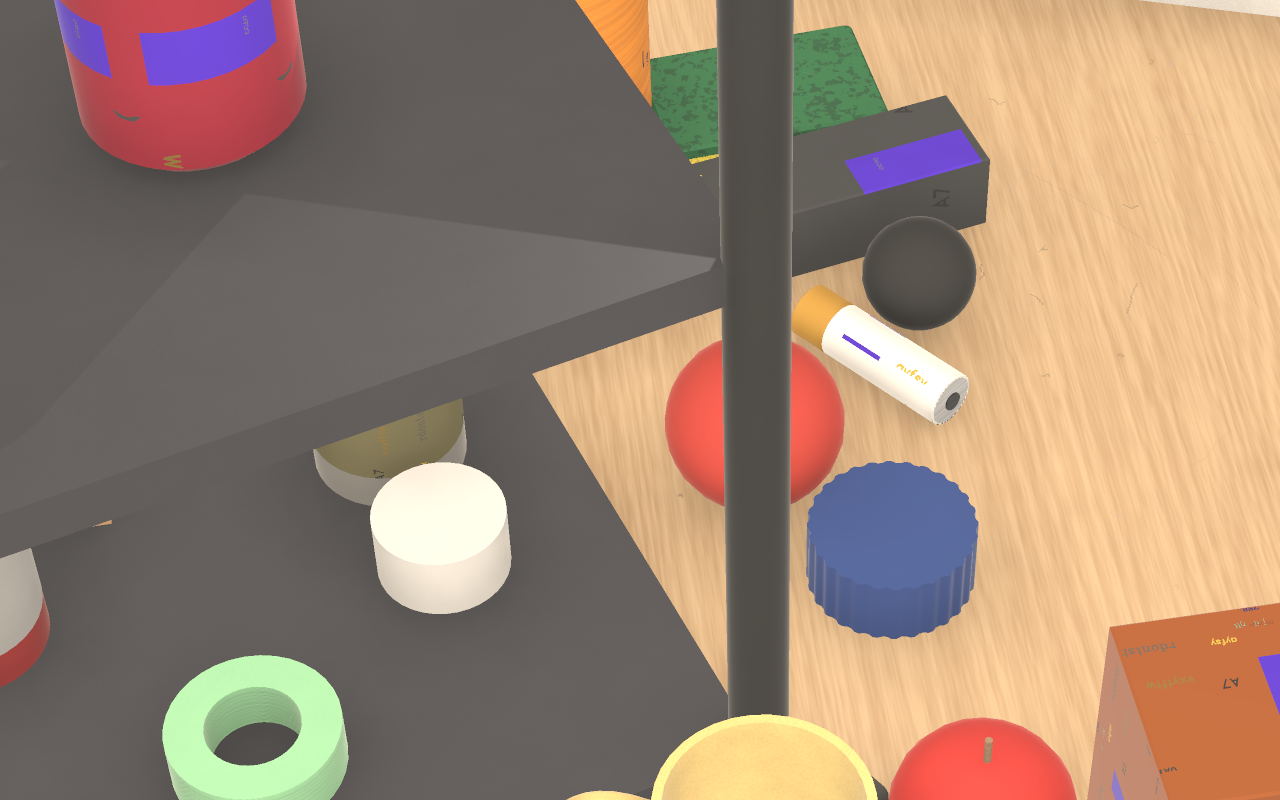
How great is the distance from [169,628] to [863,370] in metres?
0.271

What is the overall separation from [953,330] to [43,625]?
0.357 m

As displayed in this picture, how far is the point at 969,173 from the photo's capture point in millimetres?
1151

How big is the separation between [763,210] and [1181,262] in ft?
1.310

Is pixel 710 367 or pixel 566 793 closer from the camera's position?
pixel 566 793

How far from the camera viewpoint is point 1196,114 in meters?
1.215

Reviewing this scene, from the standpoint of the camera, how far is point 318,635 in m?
1.021

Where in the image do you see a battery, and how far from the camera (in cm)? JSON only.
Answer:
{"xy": [880, 354], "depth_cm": 110.0}

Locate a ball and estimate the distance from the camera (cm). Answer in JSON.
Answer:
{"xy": [919, 273], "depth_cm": 110.4}

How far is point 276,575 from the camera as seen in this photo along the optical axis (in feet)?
3.414

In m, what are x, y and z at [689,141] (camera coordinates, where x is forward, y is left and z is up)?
(1.168, -0.019, 0.101)

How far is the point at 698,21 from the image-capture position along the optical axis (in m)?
1.265

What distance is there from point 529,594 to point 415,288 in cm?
23.6

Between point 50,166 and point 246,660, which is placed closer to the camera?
point 50,166

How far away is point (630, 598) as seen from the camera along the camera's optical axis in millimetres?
1028

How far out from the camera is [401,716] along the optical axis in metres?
0.996

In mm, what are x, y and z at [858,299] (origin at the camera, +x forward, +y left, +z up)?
(1147, -84, 38)

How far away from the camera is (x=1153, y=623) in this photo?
0.828 meters

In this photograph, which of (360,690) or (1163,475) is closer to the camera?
(360,690)
